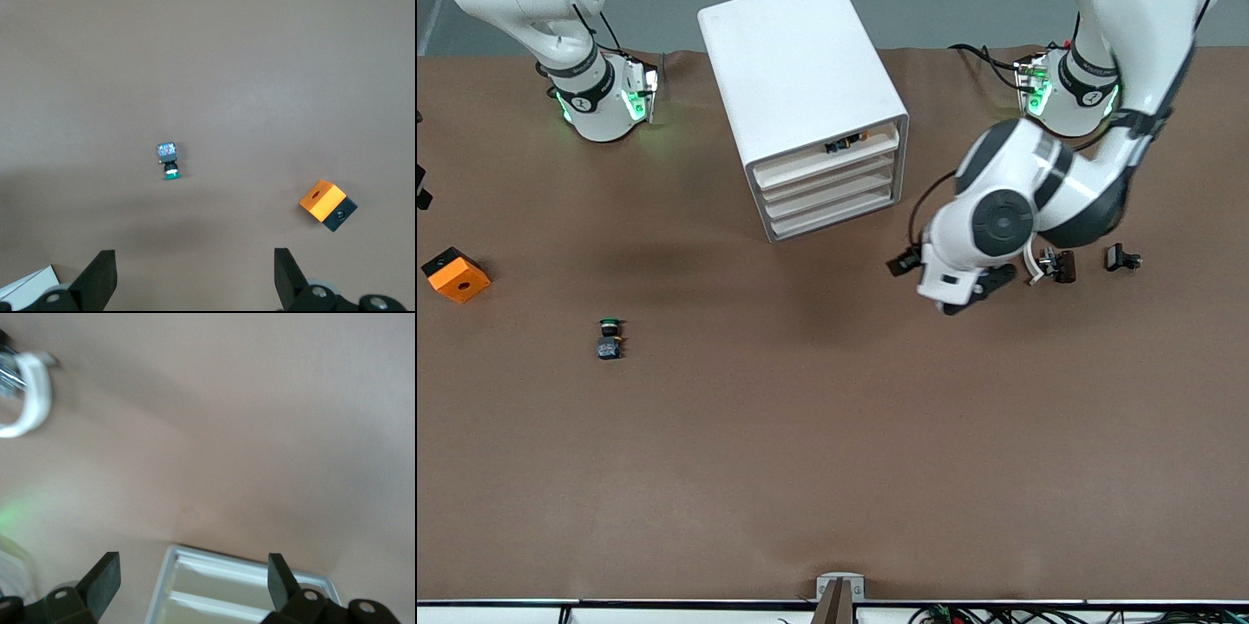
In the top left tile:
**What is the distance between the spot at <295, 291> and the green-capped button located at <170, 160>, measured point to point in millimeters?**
Estimated: 482 mm.

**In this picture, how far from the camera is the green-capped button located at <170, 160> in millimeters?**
Its depth is about 579 mm.

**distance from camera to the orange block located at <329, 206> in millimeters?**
That's 517 mm.

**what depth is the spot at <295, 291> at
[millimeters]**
I'd say 113 mm.

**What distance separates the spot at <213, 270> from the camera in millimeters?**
619 mm.

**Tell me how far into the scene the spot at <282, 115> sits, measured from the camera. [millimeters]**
About 586 mm from the camera.

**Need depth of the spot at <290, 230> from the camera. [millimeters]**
Roughly 603 mm.

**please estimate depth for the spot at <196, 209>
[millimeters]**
Somewhere near 611 mm.

